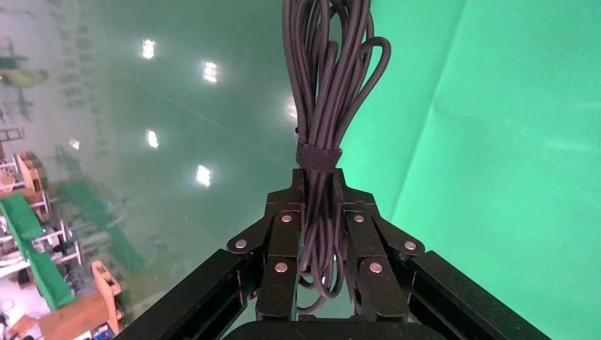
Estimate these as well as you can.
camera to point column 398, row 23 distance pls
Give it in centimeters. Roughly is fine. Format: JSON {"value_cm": 34}
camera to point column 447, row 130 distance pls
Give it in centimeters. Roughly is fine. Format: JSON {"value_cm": 34}
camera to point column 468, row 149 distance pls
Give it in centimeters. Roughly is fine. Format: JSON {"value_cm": 33}
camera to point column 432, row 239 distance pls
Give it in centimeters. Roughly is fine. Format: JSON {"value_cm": 39}
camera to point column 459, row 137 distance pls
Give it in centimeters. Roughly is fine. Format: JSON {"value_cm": 34}
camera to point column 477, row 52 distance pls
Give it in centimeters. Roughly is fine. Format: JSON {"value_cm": 31}
